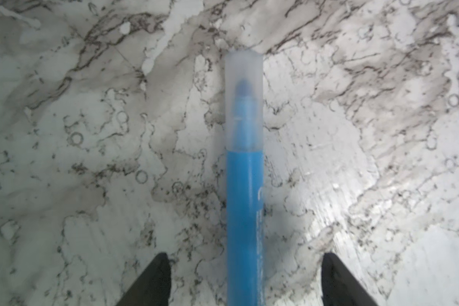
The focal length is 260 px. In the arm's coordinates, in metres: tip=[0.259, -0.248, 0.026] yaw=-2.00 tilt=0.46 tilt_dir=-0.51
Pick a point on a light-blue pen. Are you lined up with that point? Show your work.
Light-blue pen: at (236, 139)
Where the gripper would land: (243, 257)
Error right in the image: about -0.002 m
Error up in the image: about 0.043 m
Image right, in the arm's axes = (cos(yaw), sin(yaw)) = (cos(-2.00), sin(-2.00)) = (-0.416, -0.909)
Image up, in the arm's axes = (-sin(yaw), cos(yaw)) = (0.909, -0.416)
Move = error right * image right + error up * image up = -0.002 * (-0.416, -0.909) + 0.043 * (0.909, -0.416) = (0.040, -0.016) m
New position = tip + move = (0.259, -0.248) + (0.040, -0.016) = (0.299, -0.264) m
Length of the move = sqrt(0.040^2 + (-0.016)^2) = 0.043 m
Lined up (within 0.02 m)? 0.043 >= 0.02, so no
